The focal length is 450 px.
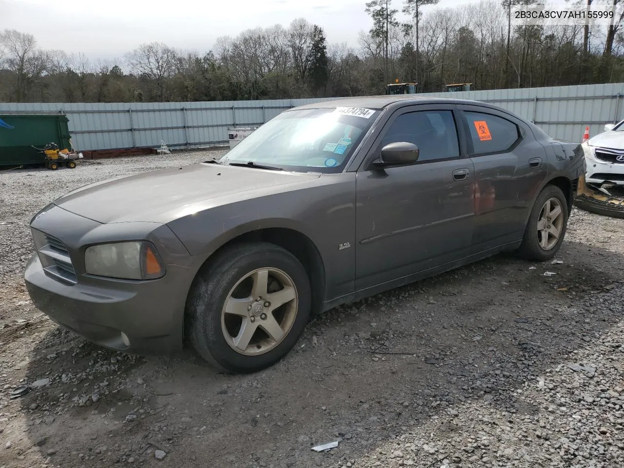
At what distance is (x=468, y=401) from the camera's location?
2.47m

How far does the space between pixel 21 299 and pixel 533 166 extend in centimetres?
482

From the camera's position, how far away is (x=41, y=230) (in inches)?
107

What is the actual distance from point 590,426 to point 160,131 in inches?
931

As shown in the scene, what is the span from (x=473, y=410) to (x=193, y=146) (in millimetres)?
23678

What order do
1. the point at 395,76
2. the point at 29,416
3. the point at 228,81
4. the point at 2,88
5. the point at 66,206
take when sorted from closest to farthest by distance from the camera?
the point at 29,416 < the point at 66,206 < the point at 2,88 < the point at 228,81 < the point at 395,76

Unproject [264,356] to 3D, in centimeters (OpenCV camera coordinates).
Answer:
(-29, 74, 276)

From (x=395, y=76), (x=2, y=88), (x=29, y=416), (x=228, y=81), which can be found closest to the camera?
(x=29, y=416)

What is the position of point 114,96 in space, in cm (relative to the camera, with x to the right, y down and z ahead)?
(-1848, -1287, 4231)

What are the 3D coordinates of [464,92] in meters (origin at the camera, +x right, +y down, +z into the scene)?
(7.22, -6.71, 21.45)

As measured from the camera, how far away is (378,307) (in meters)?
3.69

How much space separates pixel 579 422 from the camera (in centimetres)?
229

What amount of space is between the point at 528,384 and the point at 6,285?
4.51 metres

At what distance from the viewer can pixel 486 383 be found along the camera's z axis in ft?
8.63

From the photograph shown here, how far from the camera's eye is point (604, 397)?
2.49m

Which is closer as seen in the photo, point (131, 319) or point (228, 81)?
point (131, 319)

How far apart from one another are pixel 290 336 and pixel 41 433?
1408 mm

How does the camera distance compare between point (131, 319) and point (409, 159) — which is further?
point (409, 159)

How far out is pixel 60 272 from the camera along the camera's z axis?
2.64 m

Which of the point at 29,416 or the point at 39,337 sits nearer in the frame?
the point at 29,416

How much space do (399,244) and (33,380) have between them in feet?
8.35

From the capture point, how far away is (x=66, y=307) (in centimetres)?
248

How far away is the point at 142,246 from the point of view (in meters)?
2.30
